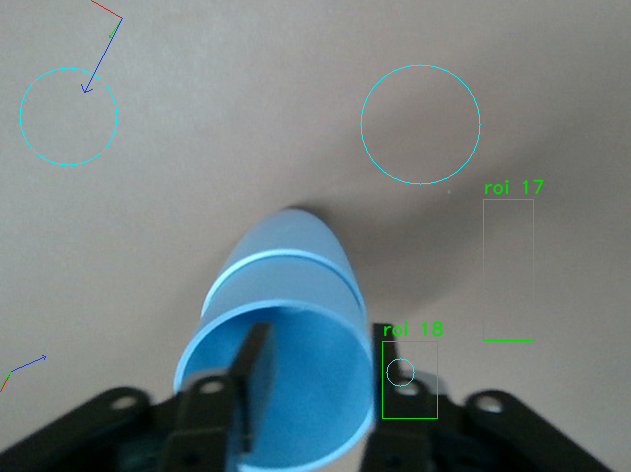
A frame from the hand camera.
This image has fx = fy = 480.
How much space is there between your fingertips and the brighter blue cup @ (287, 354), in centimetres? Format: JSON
{"answer_cm": 7.8}
